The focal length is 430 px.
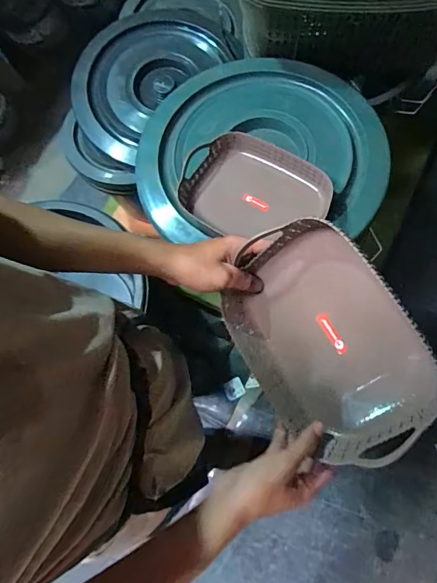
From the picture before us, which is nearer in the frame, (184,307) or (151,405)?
(151,405)

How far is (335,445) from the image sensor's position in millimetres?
499

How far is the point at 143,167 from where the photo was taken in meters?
1.092

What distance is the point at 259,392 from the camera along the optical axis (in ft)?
4.559

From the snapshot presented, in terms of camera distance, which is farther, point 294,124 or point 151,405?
point 294,124

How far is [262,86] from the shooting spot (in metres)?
0.850

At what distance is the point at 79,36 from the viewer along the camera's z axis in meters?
1.630

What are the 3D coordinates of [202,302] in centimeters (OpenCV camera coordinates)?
(-3.7, 2.3, 140.2)

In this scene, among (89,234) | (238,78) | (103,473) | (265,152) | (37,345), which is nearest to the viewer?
(37,345)

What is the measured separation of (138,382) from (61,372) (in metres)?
0.134

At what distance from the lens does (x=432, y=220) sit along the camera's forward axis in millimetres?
1442

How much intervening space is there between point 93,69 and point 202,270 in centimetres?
92.2

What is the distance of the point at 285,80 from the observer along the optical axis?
0.849m

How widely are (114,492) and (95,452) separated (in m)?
0.072

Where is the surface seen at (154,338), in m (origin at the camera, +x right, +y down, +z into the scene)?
(-0.074, 0.055, 0.566)

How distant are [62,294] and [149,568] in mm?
274

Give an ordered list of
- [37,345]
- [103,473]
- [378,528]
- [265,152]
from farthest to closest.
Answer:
[378,528]
[265,152]
[103,473]
[37,345]

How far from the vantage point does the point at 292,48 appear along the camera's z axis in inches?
33.39

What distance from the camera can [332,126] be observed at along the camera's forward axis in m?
0.809

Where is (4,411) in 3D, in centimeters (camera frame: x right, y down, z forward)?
(-14.0, 7.8, 32.2)

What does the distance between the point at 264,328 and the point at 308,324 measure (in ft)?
0.185

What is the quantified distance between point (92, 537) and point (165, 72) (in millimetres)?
1062

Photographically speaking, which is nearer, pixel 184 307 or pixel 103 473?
pixel 103 473
